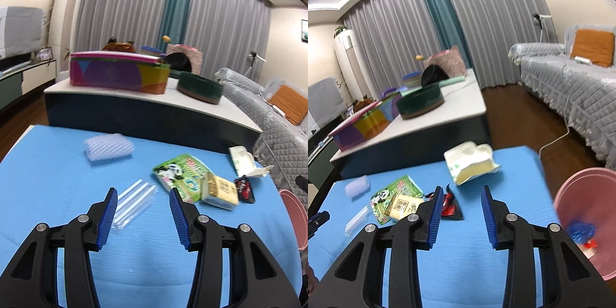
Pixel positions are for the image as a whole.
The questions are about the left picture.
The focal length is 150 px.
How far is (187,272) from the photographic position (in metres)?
0.142

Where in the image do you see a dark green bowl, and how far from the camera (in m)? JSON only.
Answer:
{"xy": [201, 87], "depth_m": 0.343}

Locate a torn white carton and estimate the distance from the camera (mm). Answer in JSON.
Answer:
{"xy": [243, 161], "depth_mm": 342}

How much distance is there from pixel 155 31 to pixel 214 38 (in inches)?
33.01

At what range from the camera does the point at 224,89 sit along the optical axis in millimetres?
1398

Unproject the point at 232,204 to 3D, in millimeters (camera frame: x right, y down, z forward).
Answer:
(141, 88, 221)

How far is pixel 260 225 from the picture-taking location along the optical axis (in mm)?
213

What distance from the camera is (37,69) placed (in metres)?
0.874

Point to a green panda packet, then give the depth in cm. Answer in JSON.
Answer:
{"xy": [179, 175], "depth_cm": 26.1}

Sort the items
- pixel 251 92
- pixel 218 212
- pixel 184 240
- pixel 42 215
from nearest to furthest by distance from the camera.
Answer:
pixel 184 240 < pixel 42 215 < pixel 218 212 < pixel 251 92

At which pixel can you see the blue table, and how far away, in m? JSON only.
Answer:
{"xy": [49, 189], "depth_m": 0.186}

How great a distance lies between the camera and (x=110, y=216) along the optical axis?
9.0 cm

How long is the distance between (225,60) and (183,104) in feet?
6.969

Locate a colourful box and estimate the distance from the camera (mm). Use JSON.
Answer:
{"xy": [115, 76], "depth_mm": 281}

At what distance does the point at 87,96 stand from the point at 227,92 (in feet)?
4.971

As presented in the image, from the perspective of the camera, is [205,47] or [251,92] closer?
[251,92]

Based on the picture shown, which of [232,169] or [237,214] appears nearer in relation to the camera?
[237,214]

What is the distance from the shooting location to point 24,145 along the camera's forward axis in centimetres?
23.3

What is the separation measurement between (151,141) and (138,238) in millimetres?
226

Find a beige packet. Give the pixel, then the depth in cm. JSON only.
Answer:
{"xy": [220, 192], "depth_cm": 22.1}

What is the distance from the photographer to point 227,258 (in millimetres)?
162

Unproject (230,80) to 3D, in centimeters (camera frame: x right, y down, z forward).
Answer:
(89.5, -84.4, 136.7)

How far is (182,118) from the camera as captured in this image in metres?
0.310
